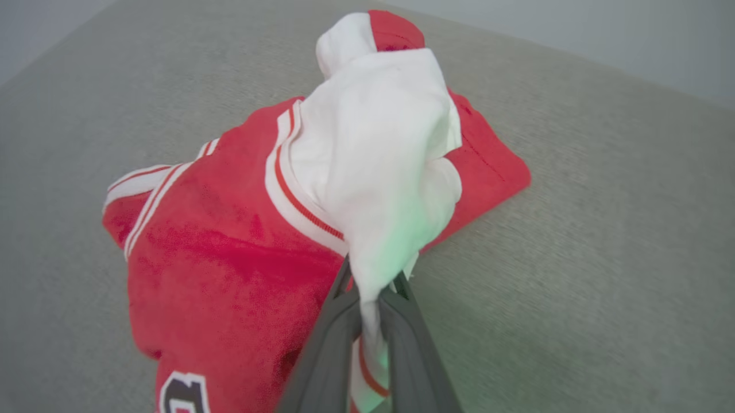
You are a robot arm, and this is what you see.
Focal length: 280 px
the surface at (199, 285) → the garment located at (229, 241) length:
2 cm
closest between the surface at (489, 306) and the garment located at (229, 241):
the garment located at (229, 241)
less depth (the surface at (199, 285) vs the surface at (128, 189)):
the surface at (199, 285)
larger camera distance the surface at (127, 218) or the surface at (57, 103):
the surface at (57, 103)
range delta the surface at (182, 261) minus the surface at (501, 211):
-5 cm
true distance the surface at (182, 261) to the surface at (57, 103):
32 cm
